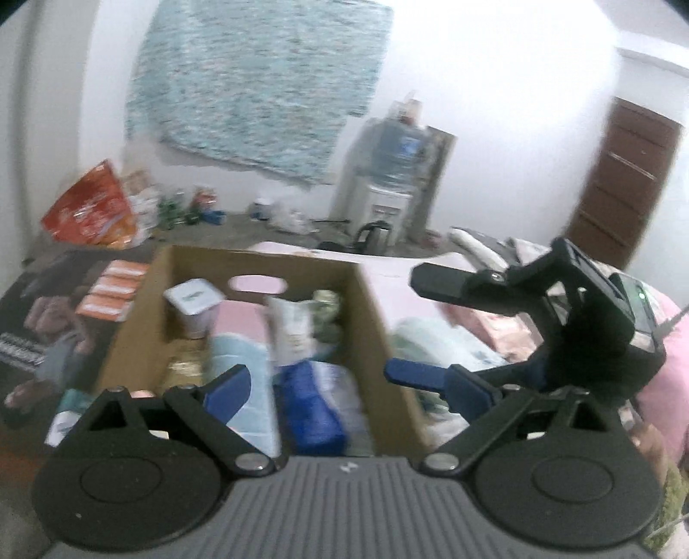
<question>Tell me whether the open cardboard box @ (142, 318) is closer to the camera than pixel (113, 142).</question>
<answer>yep</answer>
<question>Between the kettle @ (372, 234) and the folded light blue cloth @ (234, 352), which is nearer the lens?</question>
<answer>the folded light blue cloth</answer>
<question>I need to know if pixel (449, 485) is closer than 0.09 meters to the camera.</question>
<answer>yep</answer>
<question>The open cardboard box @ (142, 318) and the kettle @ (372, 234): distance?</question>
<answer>1.473 meters</answer>
